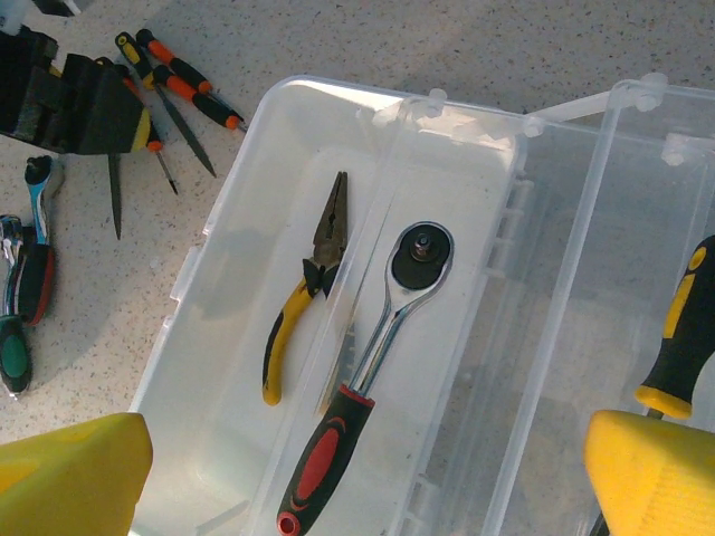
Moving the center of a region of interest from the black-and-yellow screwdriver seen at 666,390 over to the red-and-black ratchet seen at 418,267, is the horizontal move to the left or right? Left
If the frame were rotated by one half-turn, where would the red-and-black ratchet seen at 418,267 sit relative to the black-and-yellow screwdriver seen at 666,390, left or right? Right
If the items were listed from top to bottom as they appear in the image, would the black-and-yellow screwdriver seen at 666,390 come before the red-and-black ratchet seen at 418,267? No
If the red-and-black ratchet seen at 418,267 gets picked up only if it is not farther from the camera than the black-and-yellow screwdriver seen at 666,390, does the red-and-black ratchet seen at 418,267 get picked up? No
